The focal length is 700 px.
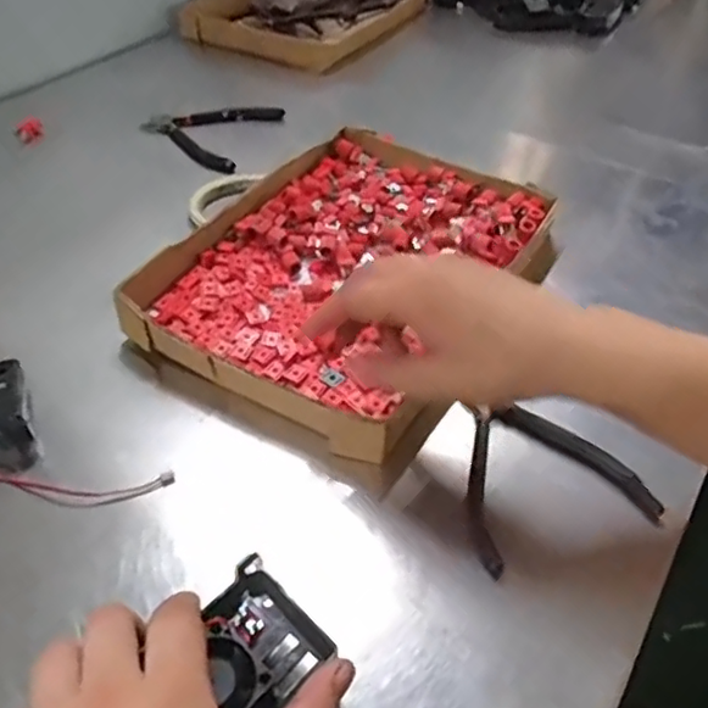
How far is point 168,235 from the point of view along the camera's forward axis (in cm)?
78.0

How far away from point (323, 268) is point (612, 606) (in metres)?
0.321

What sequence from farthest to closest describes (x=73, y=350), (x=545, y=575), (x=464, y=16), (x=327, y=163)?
(x=464, y=16)
(x=73, y=350)
(x=327, y=163)
(x=545, y=575)

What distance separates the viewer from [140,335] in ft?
1.617

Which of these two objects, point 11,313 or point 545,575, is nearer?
point 545,575

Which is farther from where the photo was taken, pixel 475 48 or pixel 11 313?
pixel 475 48

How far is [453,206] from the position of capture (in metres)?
0.597

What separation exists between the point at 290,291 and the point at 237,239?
0.072 meters

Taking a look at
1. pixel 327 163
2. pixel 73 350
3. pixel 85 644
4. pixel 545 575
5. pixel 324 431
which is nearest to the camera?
pixel 85 644

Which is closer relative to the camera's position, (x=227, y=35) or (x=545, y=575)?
(x=545, y=575)

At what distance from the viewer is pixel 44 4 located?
4.259 feet

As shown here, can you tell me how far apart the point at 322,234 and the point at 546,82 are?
693 millimetres

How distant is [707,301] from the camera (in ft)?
1.827

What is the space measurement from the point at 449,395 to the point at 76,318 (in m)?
0.487

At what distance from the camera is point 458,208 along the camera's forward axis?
597 mm

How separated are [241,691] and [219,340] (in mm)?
257

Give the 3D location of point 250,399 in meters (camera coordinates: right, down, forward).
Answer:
(-0.070, 0.030, 0.470)

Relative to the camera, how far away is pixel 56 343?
705 millimetres

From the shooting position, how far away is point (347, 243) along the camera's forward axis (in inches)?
22.65

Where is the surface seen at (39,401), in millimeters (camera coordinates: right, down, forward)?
(-301, 45, 668)

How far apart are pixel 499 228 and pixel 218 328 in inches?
9.73

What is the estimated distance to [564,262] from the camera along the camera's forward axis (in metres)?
0.592

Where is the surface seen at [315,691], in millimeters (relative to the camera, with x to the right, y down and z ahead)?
(-17, 144, 298)
